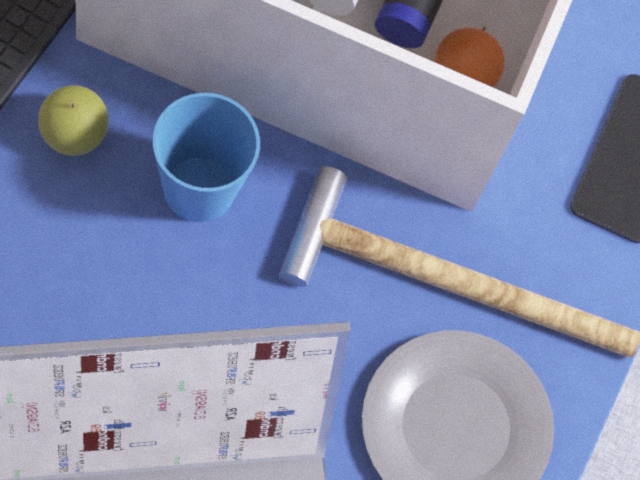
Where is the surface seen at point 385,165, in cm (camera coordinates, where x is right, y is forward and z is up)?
(6.0, 171.4, 6.8)

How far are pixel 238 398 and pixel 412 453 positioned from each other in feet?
0.673

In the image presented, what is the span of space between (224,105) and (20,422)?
333 millimetres

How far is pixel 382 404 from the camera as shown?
1641 millimetres

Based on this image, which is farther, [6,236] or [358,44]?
[6,236]

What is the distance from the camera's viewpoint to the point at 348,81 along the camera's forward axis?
1.597 metres

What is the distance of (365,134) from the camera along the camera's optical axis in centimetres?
167.4

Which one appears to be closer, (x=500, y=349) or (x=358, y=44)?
(x=358, y=44)

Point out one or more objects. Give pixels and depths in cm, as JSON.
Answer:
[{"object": "hammer", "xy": [434, 271], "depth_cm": 167.6}]

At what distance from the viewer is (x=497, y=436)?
5.417 ft

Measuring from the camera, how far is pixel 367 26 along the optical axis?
1.705 metres

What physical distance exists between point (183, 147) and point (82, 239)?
0.122 m

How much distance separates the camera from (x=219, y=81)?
169.8cm

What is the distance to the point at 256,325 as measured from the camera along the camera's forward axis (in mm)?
1665

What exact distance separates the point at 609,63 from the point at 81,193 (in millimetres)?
520

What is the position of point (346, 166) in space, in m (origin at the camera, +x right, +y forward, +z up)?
(0.024, 1.729, 0.068)

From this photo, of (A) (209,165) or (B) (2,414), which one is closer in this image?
(B) (2,414)

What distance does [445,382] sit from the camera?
1.663 m
